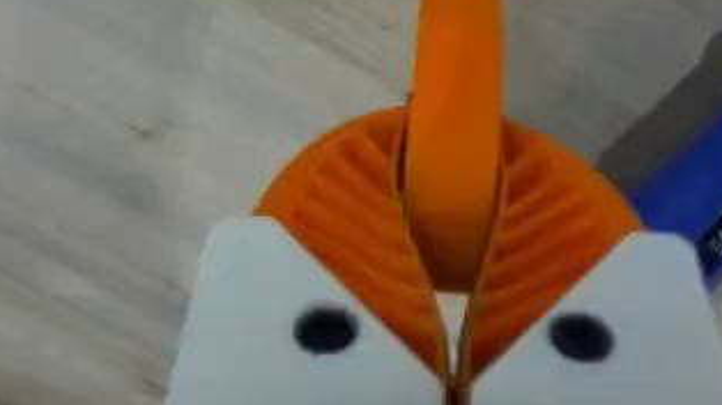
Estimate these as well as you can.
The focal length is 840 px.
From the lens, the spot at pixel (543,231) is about 13.7 centimetres away.
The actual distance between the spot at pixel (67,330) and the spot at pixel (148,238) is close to 7.2 centimetres.
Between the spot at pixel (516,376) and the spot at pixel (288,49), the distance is 23.0 centimetres.
